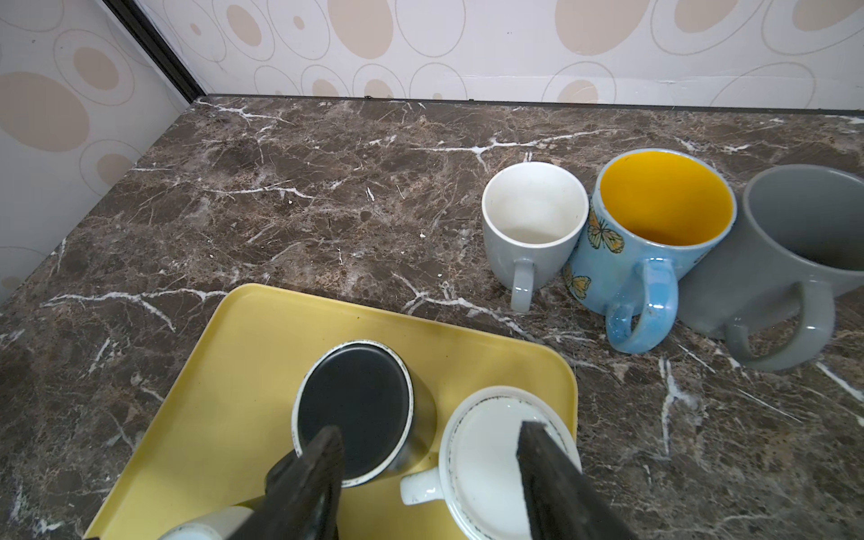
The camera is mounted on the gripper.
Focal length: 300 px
To move the matt dark grey mug @ column 787, row 261 away from the middle of the image, do I slide it left or right?
Options: left | right

right

Viewing this photo upside down, on which side of the white mug @ column 535, row 197 does the matt dark grey mug @ column 787, row 261 appear: right or left?
Options: right | left

left

